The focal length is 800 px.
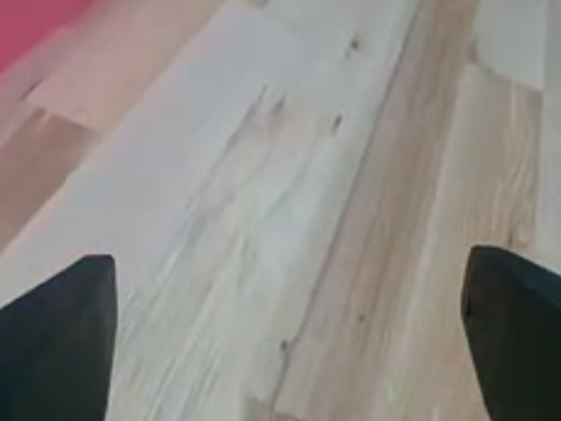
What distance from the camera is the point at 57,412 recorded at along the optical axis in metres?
0.079

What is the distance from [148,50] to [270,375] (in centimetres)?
18.3

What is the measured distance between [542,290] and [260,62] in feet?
1.018

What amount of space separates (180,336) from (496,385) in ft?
0.555

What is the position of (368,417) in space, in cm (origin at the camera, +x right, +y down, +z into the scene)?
(2.7, 6.4, 25.6)

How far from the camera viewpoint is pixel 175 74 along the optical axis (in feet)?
1.187

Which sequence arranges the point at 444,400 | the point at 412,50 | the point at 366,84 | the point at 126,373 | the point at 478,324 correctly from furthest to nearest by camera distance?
the point at 412,50 → the point at 366,84 → the point at 444,400 → the point at 126,373 → the point at 478,324

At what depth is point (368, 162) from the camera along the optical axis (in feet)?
1.156

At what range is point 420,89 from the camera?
411mm

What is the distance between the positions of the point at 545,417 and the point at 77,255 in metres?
0.205

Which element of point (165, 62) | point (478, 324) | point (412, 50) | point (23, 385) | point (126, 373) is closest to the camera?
point (23, 385)

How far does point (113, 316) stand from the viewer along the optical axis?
0.101 metres

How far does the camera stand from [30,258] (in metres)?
0.262

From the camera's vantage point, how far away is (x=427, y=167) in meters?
0.361

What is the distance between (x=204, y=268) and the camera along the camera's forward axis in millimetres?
281

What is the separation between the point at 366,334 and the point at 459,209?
9.1 cm

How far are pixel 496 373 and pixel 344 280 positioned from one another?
0.197 metres

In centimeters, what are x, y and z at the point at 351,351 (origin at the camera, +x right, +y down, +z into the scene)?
(2.3, 4.7, 27.3)

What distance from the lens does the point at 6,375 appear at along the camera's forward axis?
6.9cm

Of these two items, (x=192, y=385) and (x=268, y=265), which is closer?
(x=192, y=385)

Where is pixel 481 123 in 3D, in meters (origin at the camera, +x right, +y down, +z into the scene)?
(0.100, -0.044, 0.402)

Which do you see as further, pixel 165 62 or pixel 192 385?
pixel 165 62
